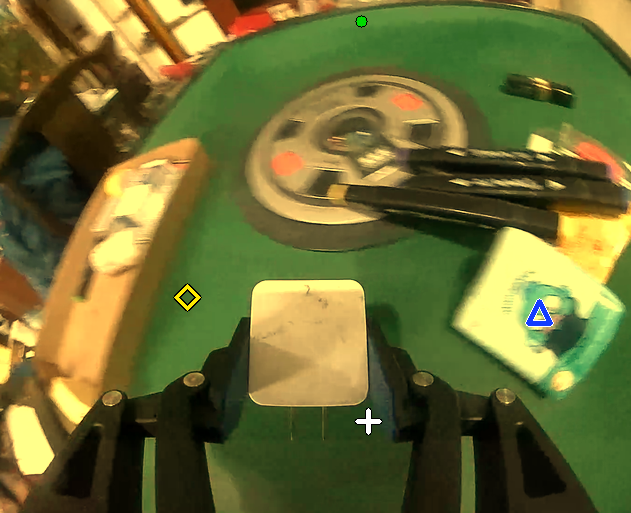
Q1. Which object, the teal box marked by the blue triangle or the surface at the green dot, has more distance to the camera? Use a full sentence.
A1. Out of the teal box marked by the blue triangle and the surface at the green dot, the one further from the camera is the surface at the green dot.

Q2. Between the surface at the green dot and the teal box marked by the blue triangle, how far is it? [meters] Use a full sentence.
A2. Taking depth into account, the teal box marked by the blue triangle and the surface at the green dot are 0.500 m apart.

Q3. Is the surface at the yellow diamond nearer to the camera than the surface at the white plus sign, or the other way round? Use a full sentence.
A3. Of the surface at the white plus sign and the surface at the yellow diamond, the shallower in depth is the surface at the white plus sign.

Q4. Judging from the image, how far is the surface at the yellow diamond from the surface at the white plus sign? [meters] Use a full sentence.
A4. The direct distance between the surface at the yellow diamond and the surface at the white plus sign works out to 0.166 m.

